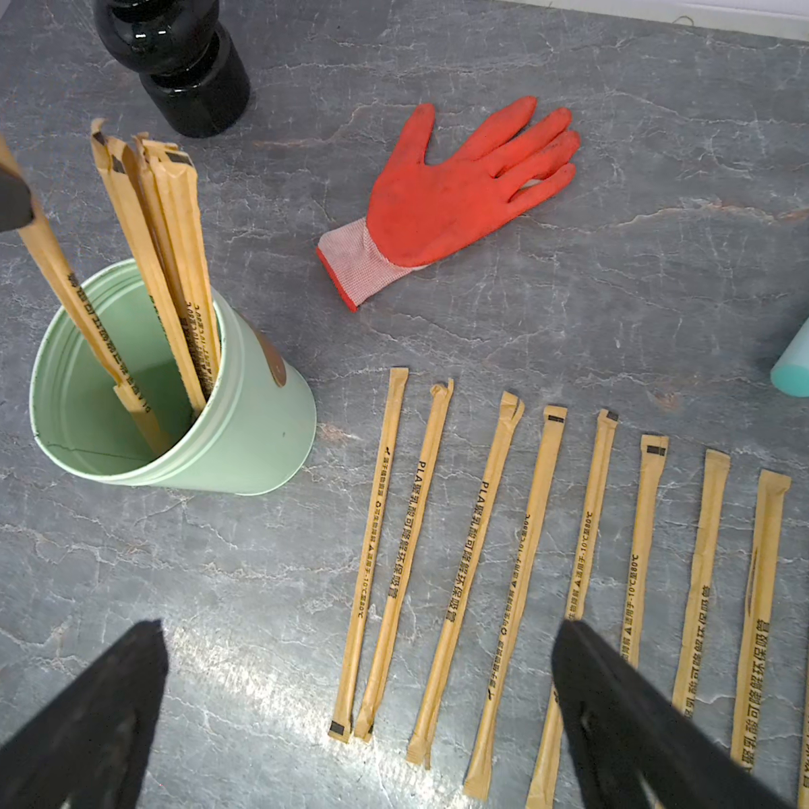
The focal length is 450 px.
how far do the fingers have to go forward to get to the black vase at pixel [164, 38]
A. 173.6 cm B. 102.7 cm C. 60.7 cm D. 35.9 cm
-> D. 35.9 cm
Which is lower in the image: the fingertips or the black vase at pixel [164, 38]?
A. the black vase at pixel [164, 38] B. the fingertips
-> B. the fingertips
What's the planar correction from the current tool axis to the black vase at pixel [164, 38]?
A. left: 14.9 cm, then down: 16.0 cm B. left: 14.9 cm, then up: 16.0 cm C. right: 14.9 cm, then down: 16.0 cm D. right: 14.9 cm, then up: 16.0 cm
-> B. left: 14.9 cm, then up: 16.0 cm
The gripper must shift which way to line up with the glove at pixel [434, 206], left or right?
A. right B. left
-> A. right
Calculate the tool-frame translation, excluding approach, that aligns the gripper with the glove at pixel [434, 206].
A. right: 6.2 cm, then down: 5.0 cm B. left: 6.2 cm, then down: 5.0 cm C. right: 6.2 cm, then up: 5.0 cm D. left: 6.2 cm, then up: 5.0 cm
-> C. right: 6.2 cm, then up: 5.0 cm
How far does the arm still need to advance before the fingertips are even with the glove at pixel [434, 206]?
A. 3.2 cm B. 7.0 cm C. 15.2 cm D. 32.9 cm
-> D. 32.9 cm
